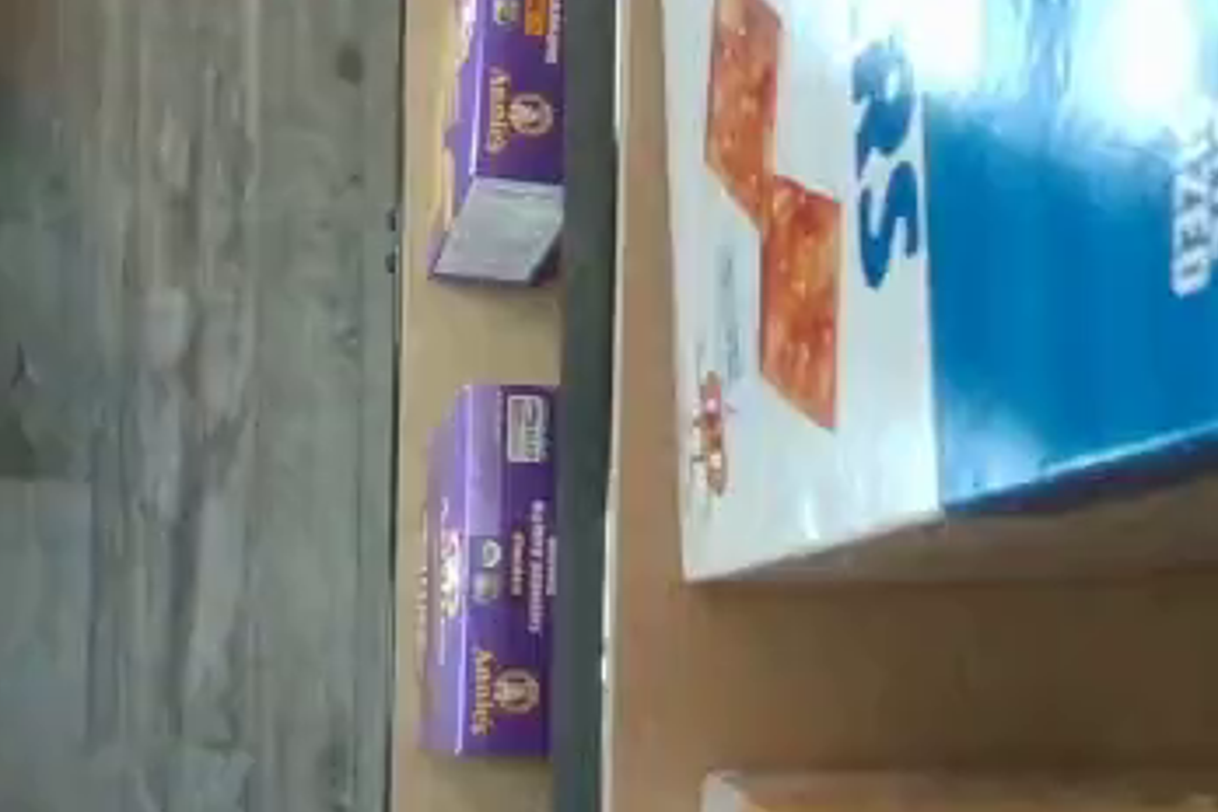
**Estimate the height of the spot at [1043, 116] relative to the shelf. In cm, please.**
16.4 centimetres

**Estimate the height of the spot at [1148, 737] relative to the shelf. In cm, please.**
0.0 centimetres

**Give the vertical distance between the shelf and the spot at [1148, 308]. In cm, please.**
18.4 centimetres

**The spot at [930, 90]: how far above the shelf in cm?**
13.6 centimetres

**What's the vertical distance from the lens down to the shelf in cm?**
32.9 centimetres

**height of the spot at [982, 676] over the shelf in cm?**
0.0 centimetres

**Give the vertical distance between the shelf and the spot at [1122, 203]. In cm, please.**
17.9 centimetres

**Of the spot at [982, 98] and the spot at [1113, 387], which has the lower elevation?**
The spot at [982, 98]

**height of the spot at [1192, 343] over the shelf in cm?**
19.1 centimetres

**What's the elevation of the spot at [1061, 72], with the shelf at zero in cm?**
16.8 centimetres

